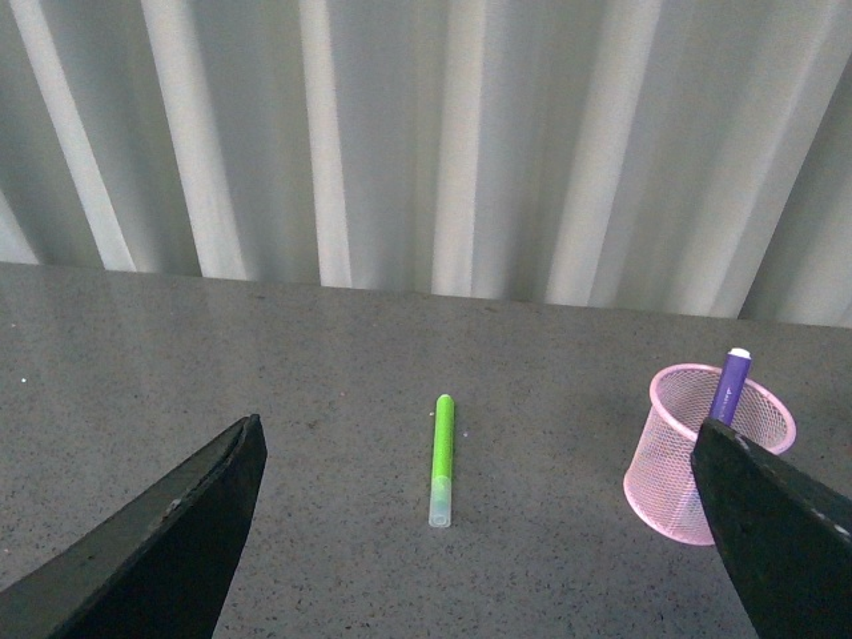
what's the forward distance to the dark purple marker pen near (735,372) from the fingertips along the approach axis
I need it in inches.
9.0

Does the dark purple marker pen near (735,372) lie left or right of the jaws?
right

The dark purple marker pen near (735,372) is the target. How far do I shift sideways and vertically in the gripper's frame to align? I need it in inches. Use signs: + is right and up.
(8.2, -5.6)

